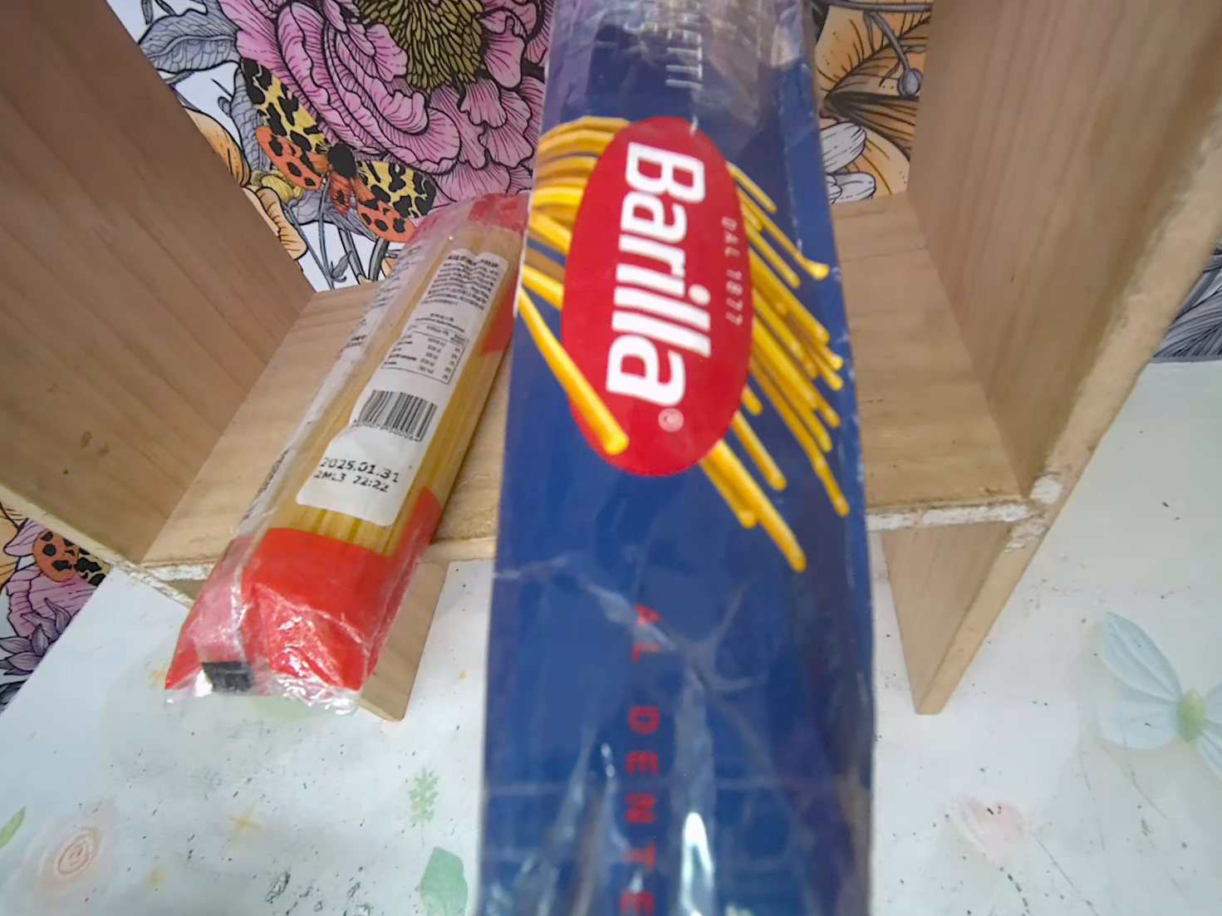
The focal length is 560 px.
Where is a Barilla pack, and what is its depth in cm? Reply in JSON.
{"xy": [654, 213], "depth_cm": 9.8}
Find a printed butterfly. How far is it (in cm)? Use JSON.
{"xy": [388, 192], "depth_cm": 50.0}
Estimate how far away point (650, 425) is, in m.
0.079
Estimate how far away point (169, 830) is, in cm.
41.5
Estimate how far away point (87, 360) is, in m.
0.242
